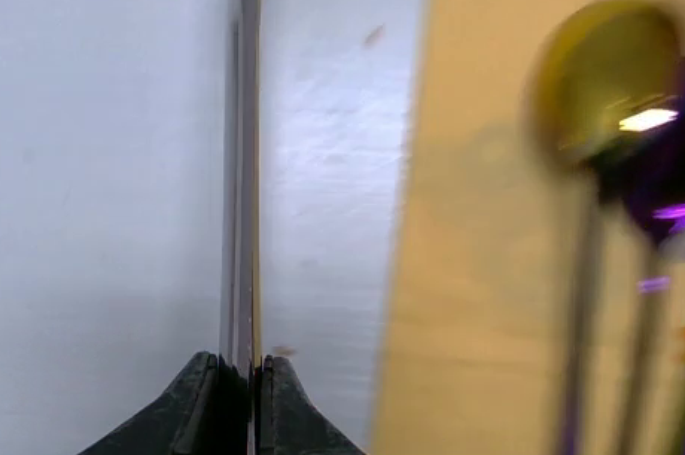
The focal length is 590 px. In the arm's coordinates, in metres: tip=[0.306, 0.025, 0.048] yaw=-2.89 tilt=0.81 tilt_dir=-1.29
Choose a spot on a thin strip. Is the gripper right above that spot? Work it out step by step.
Thin strip: at (249, 121)
Going straight down, the gripper lands at: (252, 349)
Offset right in the picture ≈ -0.001 m
Offset up in the picture ≈ 0.070 m
Picture right, in the arm's axes = (cos(yaw), sin(yaw)) = (cos(-2.89), sin(-2.89)) = (-0.969, -0.249)
Picture up, in the arm's axes = (-sin(yaw), cos(yaw)) = (0.249, -0.969)
Move = offset right × picture right + offset up × picture up = -0.001 × (-0.969, -0.249) + 0.070 × (0.249, -0.969) = (0.018, -0.068) m
Goal = tip + move = (0.306, 0.025) + (0.018, -0.068) = (0.324, -0.043) m
Length of the move = √(0.018² + (-0.068)²) = 0.070 m
Lined up (within 0.02 m)? 0.070 ≥ 0.02, so no
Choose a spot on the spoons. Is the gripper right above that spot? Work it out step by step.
Spoons: at (611, 76)
Going straight down, the gripper lands at: (252, 349)
Offset right in the picture ≈ 0.104 m
Offset up in the picture ≈ 0.081 m
Picture right, in the arm's axes = (cos(yaw), sin(yaw)) = (cos(-2.89), sin(-2.89)) = (-0.969, -0.249)
Picture up, in the arm's axes = (-sin(yaw), cos(yaw)) = (0.249, -0.969)
Move = offset right × picture right + offset up × picture up = 0.104 × (-0.969, -0.249) + 0.081 × (0.249, -0.969) = (-0.081, -0.104) m
Goal = tip + move = (0.306, 0.025) + (-0.081, -0.104) = (0.225, -0.079) m
Length of the move = √((-0.081)² + (-0.104)²) = 0.132 m
Lined up (within 0.02 m)? 0.132 ≥ 0.02, so no
